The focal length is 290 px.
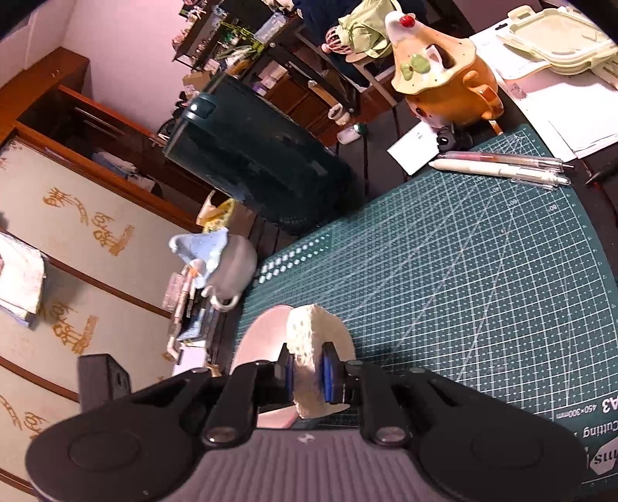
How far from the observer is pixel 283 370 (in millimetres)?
97

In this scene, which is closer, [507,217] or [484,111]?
[507,217]

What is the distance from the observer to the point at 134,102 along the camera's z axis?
1.853m

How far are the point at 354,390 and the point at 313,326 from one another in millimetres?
47

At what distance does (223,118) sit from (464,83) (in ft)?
0.754

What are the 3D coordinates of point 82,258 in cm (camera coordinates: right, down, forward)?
(-139.4, -15.3, 138.3)

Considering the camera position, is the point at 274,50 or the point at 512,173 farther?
the point at 274,50

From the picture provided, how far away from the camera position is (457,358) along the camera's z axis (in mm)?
176

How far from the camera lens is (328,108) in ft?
5.565

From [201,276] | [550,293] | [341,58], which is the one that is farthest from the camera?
[341,58]

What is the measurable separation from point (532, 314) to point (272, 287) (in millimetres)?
333

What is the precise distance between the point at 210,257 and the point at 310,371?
348 millimetres

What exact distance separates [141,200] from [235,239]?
176.3cm

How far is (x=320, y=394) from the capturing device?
0.393ft

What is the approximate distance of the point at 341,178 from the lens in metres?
0.380

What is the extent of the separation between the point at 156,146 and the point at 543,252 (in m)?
2.917

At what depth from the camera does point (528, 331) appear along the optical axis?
14.2 cm

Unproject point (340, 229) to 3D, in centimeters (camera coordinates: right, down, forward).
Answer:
(4.0, -6.4, 34.5)

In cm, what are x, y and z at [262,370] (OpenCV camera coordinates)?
(-1.5, 2.9, 9.2)

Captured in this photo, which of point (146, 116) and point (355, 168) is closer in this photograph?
point (355, 168)

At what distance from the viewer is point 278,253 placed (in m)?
0.442

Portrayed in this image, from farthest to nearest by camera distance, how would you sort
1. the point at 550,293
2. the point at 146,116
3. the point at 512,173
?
the point at 146,116 > the point at 512,173 > the point at 550,293

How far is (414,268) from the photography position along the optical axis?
0.784ft
